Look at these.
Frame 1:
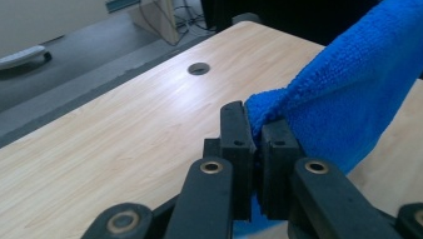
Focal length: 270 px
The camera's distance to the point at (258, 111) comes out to 10 cm.
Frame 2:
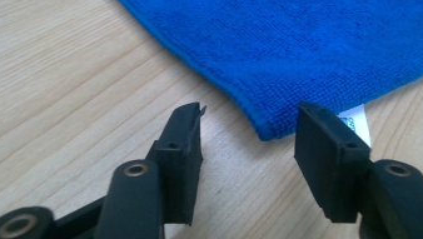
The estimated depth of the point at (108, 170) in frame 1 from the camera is 42 cm.
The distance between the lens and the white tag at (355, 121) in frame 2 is 13 cm.
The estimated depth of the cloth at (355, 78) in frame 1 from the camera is 11 cm.
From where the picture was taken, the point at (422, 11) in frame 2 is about 15 cm away.
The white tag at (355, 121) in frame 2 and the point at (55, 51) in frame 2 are 15 cm apart.
